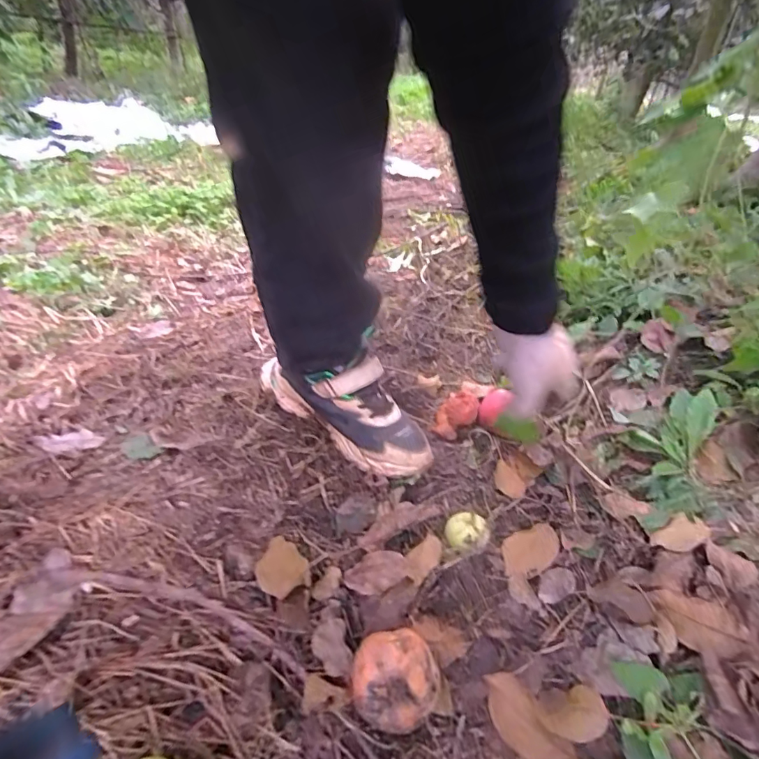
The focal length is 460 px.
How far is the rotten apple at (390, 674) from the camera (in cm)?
33.4
